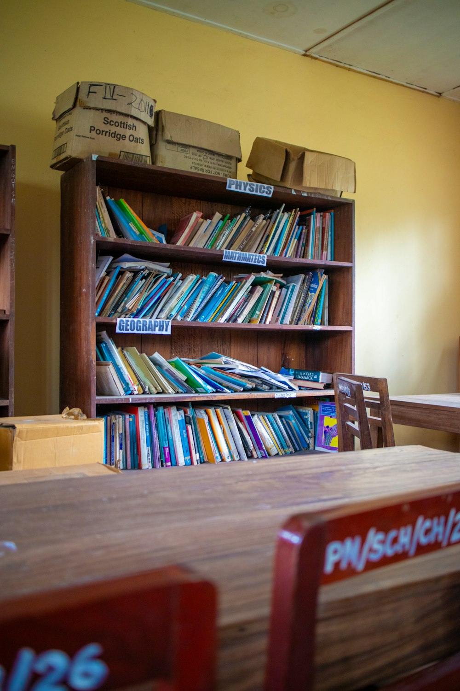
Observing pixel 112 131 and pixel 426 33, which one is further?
pixel 426 33

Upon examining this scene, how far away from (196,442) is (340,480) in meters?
1.72

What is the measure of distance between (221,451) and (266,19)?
2312 millimetres

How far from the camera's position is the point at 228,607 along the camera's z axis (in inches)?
17.2

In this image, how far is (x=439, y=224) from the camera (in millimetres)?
4109

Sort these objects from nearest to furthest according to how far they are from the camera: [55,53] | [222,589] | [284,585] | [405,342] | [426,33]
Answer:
1. [284,585]
2. [222,589]
3. [55,53]
4. [426,33]
5. [405,342]

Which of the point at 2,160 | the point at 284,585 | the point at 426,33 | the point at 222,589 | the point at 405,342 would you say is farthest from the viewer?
the point at 405,342

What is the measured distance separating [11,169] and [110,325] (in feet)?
2.73

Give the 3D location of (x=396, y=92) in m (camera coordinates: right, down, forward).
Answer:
(1.14, -1.72, 3.84)

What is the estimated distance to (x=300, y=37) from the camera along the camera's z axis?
3.23 meters

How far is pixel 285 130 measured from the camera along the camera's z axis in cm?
335

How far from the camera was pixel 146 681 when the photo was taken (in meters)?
0.27

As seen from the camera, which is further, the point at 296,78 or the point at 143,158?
the point at 296,78

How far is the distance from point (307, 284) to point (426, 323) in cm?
144

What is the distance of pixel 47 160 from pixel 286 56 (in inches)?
64.8

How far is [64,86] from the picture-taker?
2682mm

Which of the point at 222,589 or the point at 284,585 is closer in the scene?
the point at 284,585

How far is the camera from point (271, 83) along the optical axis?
10.8 feet

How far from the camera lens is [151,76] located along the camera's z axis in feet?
9.58

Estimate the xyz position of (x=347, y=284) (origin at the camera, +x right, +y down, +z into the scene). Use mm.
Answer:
(630, -329, 3016)

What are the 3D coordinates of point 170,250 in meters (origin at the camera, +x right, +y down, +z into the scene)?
(-0.27, -0.43, 2.53)

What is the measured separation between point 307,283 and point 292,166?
0.61m

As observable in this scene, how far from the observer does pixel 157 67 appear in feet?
9.64
